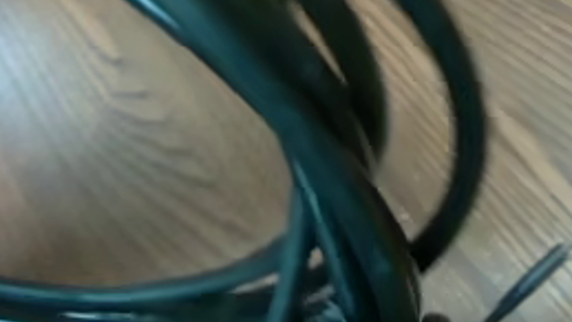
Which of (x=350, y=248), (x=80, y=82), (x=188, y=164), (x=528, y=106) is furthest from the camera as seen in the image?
(x=80, y=82)

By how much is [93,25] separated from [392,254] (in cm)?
53.2

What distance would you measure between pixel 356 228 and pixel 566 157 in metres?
0.329

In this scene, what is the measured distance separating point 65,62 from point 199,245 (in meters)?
0.201

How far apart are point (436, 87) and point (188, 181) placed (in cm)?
17.9

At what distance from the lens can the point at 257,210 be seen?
0.467 m

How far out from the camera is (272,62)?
78 millimetres

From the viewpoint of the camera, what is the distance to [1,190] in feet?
1.905

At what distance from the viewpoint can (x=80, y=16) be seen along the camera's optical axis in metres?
0.588

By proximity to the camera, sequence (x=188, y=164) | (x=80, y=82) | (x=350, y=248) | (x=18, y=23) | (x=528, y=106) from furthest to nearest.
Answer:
(x=18, y=23) > (x=80, y=82) > (x=188, y=164) > (x=528, y=106) > (x=350, y=248)

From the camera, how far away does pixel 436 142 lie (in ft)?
1.371

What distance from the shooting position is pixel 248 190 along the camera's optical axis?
1.554 ft

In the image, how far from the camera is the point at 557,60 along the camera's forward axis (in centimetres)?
39.3

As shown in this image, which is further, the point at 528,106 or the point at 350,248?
the point at 528,106

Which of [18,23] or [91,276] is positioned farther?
[18,23]

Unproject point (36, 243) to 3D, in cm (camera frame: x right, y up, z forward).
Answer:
(-17.2, -5.6, 55.0)

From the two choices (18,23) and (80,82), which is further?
(18,23)

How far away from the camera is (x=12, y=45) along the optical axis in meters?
0.617

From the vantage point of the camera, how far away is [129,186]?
522mm

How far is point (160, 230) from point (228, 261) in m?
0.054

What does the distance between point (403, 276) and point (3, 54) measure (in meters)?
0.594

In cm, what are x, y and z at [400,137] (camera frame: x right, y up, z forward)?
(7.0, 1.4, 43.0)

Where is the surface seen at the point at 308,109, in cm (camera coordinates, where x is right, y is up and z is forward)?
(0.3, 0.6, 8.1)
